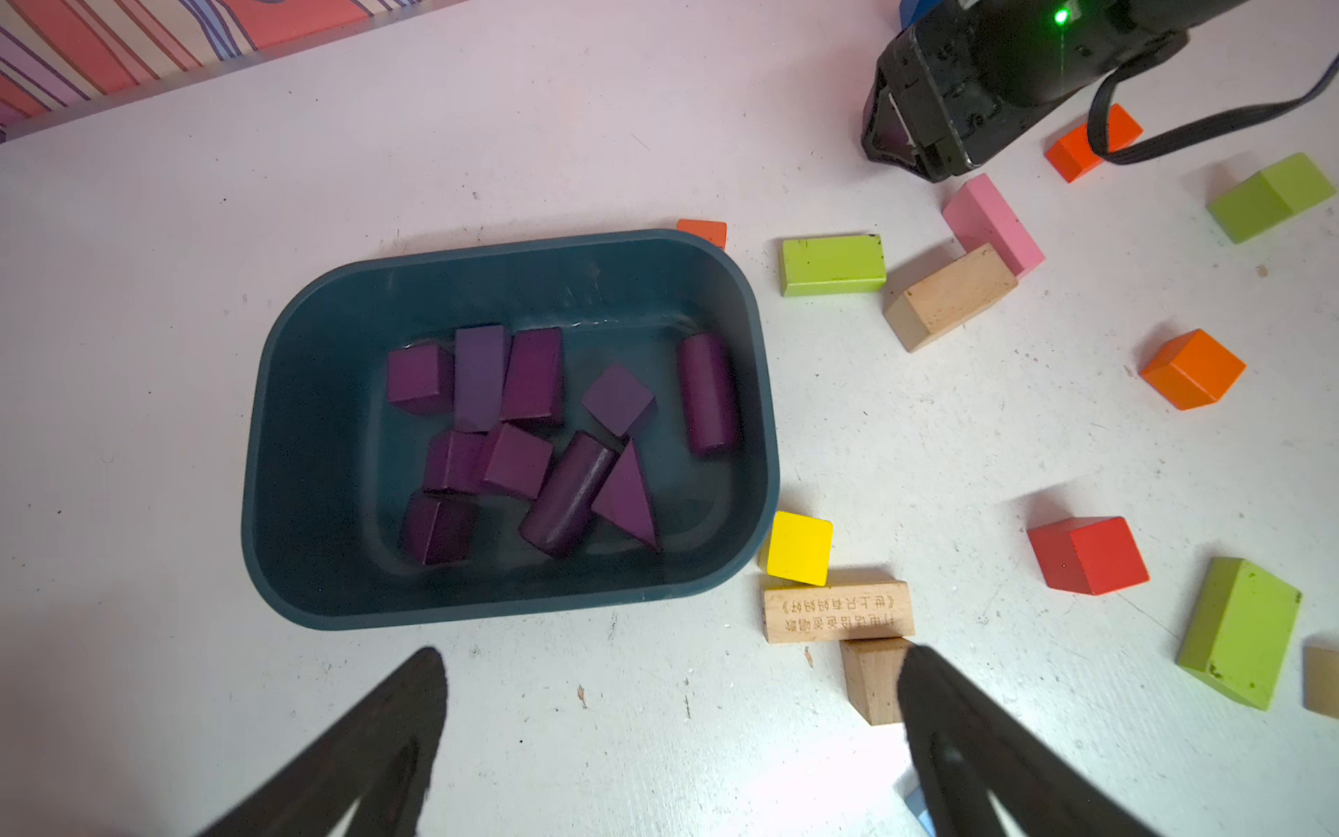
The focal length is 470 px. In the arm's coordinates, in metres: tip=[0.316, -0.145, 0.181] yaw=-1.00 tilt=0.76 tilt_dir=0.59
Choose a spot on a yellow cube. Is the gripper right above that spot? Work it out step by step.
Yellow cube: at (796, 547)
Going straight down, the gripper lands at: (678, 603)
Error right in the picture ≈ 0.059 m
Error up in the picture ≈ 0.027 m
Picture right, in the arm's axes = (cos(yaw), sin(yaw)) = (cos(-1.00), sin(-1.00)) = (0.540, -0.841)
Picture up, in the arm's axes = (-sin(yaw), cos(yaw)) = (0.841, 0.540)
Move = error right · picture right + error up · picture up = 0.059 · (0.540, -0.841) + 0.027 · (0.841, 0.540) = (0.055, -0.035) m
New position = tip + move = (0.316, -0.145) + (0.055, -0.035) = (0.371, -0.180) m
Length of the move = √(0.055² + (-0.035)²) = 0.065 m
Lined up (within 0.02 m)? 0.065 ≥ 0.02, so no
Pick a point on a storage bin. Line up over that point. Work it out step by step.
Storage bin: at (289, 449)
Going straight down, the gripper lands at: (678, 603)
Error right in the picture ≈ -0.192 m
Error up in the picture ≈ 0.070 m
Picture right, in the arm's axes = (cos(yaw), sin(yaw)) = (cos(-1.00), sin(-1.00)) = (0.540, -0.841)
Picture up, in the arm's axes = (-sin(yaw), cos(yaw)) = (0.841, 0.540)
Move = error right · picture right + error up · picture up = -0.192 · (0.540, -0.841) + 0.070 · (0.841, 0.540) = (-0.045, 0.199) m
New position = tip + move = (0.316, -0.145) + (-0.045, 0.199) = (0.271, 0.054) m
Length of the move = √((-0.045)² + 0.199²) = 0.204 m
Lined up already (within 0.02 m)? 0.204 ≥ 0.02, so no
